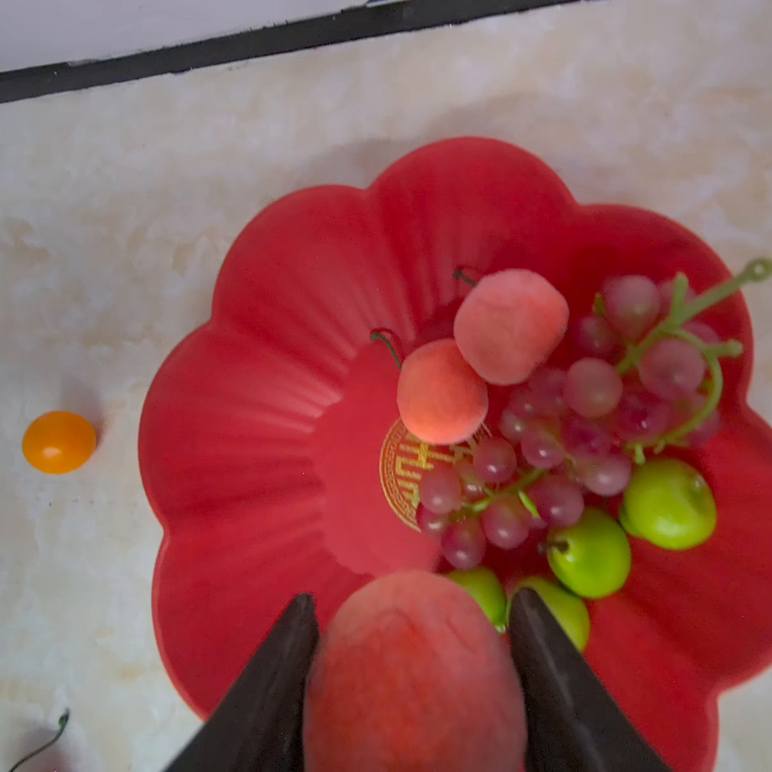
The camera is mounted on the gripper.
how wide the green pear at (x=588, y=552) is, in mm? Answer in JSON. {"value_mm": 30}
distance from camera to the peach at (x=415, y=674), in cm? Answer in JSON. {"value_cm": 7.4}
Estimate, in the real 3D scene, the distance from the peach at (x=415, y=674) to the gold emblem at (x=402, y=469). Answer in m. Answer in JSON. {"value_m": 0.142}
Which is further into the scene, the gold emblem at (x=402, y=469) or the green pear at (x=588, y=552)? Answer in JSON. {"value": "gold emblem"}
